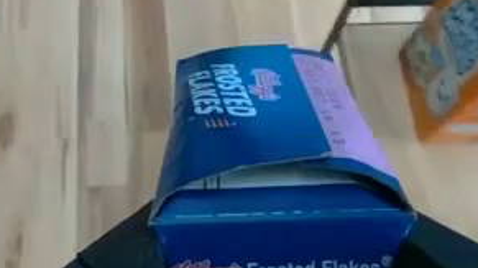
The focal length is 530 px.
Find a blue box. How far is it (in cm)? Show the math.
Position in the image: (283, 219)
Edge pixels: (156, 230), (408, 230)
Span in the image = 408 - 156 = 252 px
True span ≈ 3.9 cm
Depth = focal length * true span / span in the image = 530 * 3.9 / 252 = 8.2 cm
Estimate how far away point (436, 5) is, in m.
0.331
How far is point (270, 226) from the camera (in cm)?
8.2
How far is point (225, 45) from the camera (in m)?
0.547
